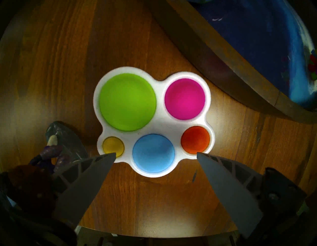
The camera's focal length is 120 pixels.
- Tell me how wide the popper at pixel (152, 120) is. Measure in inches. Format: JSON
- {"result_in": 4.5}
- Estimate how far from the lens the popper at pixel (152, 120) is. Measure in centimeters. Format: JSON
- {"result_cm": 12.8}
